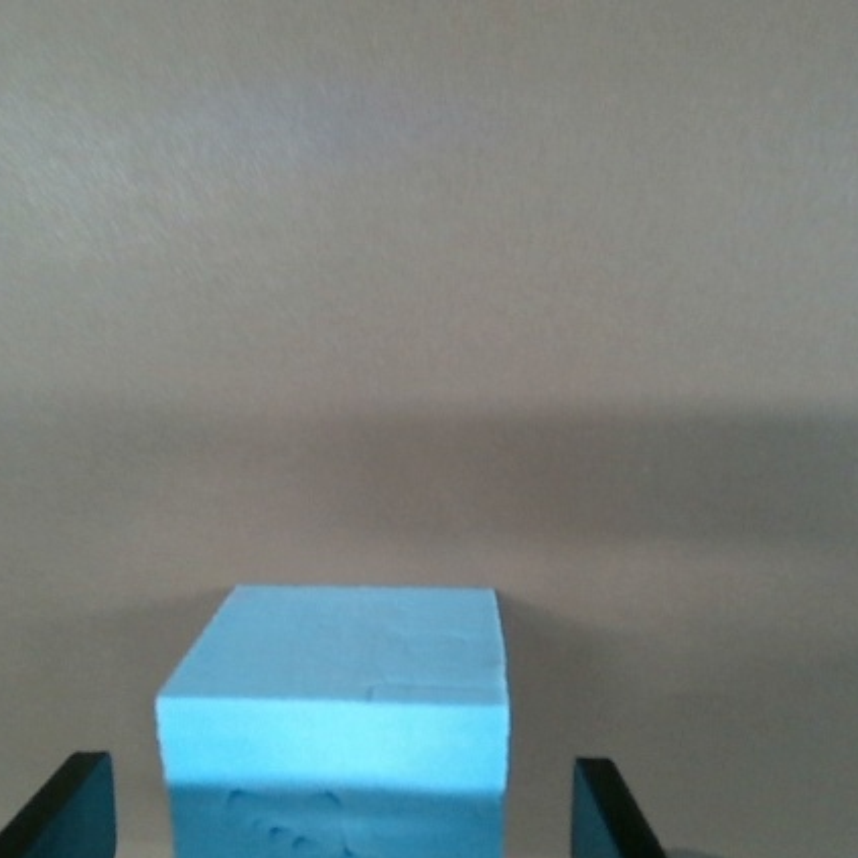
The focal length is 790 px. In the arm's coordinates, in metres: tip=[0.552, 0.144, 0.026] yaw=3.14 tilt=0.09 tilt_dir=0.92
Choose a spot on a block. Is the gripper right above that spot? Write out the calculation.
Block: at (337, 783)
Spot straight below the gripper: (351, 775)
Gap right in the picture: about 0.002 m
Gap up in the picture: about 0.017 m
Picture right, in the arm's axes = (cos(yaw), sin(yaw)) = (cos(3.14), sin(3.14)) = (-1.000, 0.002)
Picture up, in the arm's axes = (-sin(yaw), cos(yaw)) = (-0.002, -1.000)
Move = gap right * picture right + gap up * picture up = 0.002 * (-1.000, 0.002) + 0.017 * (-0.002, -1.000) = (-0.002, -0.017) m
Goal = tip + move = (0.552, 0.144) + (-0.002, -0.017) = (0.550, 0.127) m
Length of the move = sqrt((-0.002)^2 + (-0.017)^2) = 0.017 m
Lined up (within 0.02 m)? 0.017 < 0.02, so yes
